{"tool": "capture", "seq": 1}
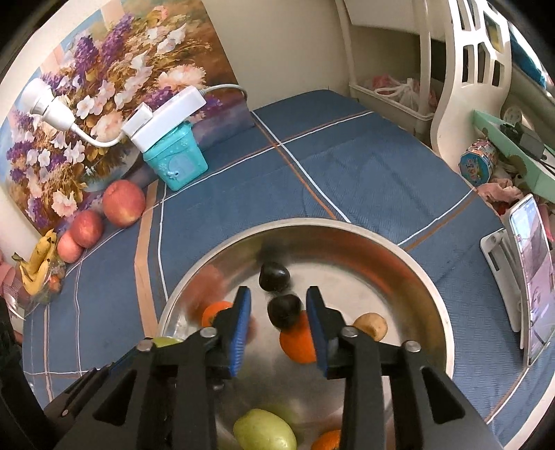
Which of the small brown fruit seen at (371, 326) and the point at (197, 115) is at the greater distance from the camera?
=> The point at (197, 115).
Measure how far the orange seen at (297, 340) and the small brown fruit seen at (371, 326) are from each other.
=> About 5.2 cm apart.
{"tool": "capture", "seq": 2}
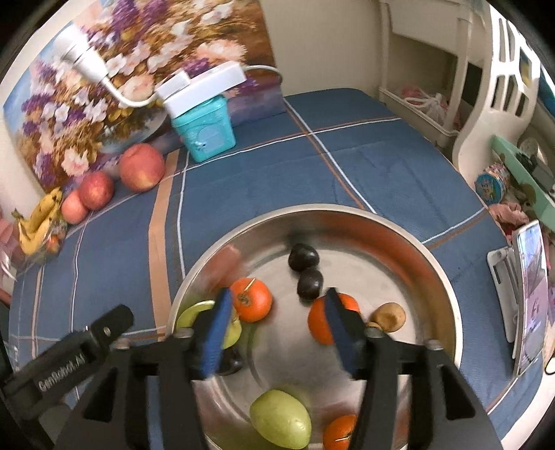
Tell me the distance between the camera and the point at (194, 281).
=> Approximately 16.3 cm.
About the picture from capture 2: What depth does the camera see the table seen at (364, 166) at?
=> About 23.9 cm.
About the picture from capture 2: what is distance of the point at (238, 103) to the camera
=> The depth is 30.4 cm.
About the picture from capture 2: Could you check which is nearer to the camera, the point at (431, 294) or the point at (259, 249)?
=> Going with the point at (431, 294).
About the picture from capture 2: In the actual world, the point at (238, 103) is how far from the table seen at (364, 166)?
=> About 23.0 cm apart.
